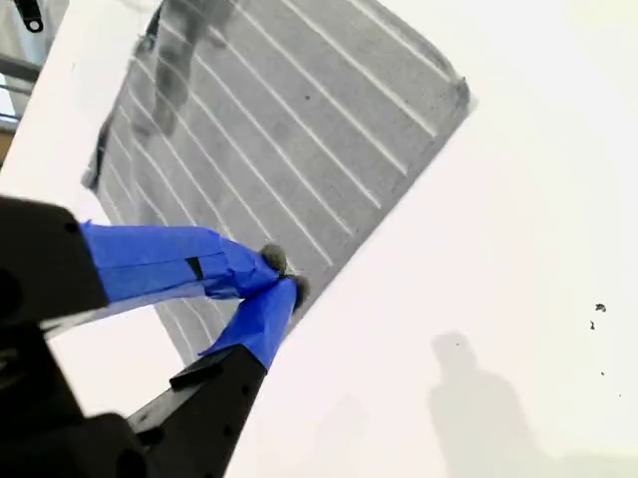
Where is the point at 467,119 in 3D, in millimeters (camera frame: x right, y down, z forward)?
(75, -62, 235)

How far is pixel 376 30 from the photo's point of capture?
0.874ft

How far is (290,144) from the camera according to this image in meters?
0.298

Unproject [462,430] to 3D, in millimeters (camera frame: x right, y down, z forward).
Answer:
(68, 94, 221)

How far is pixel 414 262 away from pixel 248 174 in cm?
13.8

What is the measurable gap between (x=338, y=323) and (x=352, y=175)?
0.297ft

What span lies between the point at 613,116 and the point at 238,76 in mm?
242

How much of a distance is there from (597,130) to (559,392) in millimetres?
117

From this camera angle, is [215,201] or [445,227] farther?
[215,201]

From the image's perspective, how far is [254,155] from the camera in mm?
318

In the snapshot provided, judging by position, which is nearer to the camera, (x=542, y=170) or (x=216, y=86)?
(x=542, y=170)

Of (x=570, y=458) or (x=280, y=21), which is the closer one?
(x=570, y=458)

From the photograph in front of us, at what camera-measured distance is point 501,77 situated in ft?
0.739

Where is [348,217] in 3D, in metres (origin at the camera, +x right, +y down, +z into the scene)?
(0.015, -0.012, 0.265)

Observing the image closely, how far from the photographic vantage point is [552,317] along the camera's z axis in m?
0.207

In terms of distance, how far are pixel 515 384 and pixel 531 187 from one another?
0.093 metres

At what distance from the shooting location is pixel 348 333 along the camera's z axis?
0.272 meters

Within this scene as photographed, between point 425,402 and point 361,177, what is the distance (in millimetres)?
127

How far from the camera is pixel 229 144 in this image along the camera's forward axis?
33.4 cm

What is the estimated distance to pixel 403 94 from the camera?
25.2 cm

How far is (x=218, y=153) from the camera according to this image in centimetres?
34.2
